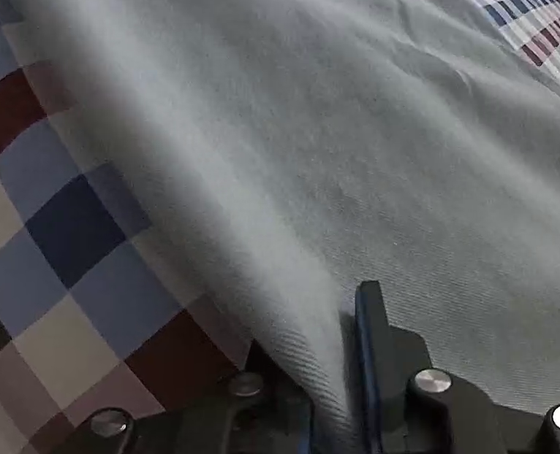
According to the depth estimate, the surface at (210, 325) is 5.0 in from the camera.
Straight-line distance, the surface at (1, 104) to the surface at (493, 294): 7.6 in.
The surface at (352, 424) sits 3.3 in from the camera.
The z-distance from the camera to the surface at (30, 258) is 4.7 in.
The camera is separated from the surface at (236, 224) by 4.2 in.
